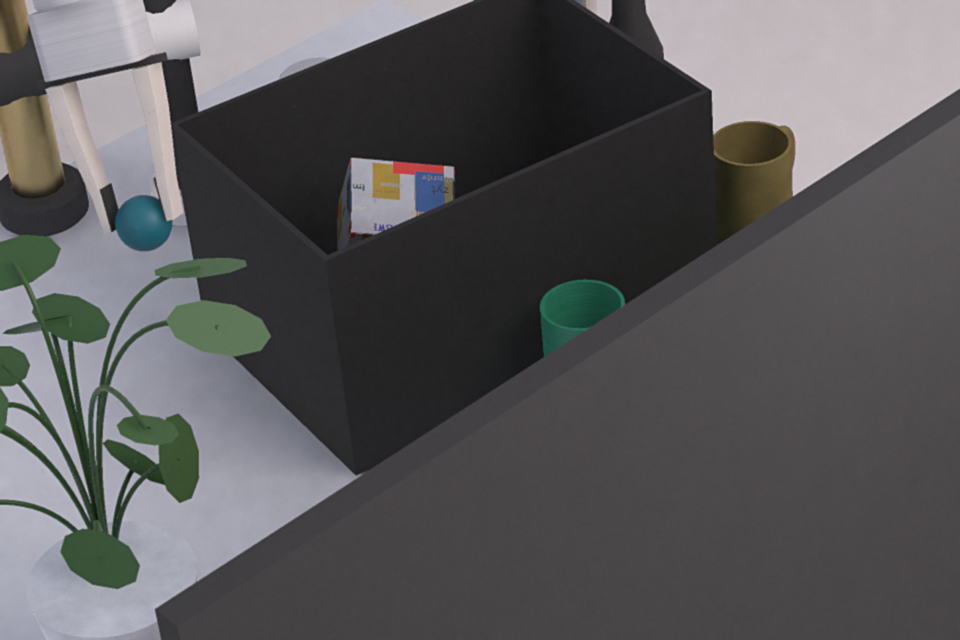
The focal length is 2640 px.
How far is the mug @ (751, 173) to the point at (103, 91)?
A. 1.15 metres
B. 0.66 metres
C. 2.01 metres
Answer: C. 2.01 metres
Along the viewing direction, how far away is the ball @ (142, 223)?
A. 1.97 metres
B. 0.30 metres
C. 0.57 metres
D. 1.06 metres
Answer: A. 1.97 metres
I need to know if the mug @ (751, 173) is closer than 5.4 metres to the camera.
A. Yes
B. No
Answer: A. Yes
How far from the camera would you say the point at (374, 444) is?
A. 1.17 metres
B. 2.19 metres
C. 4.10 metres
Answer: B. 2.19 metres
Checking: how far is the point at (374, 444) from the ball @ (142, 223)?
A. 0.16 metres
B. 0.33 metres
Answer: B. 0.33 metres
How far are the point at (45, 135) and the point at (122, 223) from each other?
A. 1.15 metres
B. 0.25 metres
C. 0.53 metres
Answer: C. 0.53 metres
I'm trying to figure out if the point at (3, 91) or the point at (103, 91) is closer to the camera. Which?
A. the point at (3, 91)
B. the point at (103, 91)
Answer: A. the point at (3, 91)
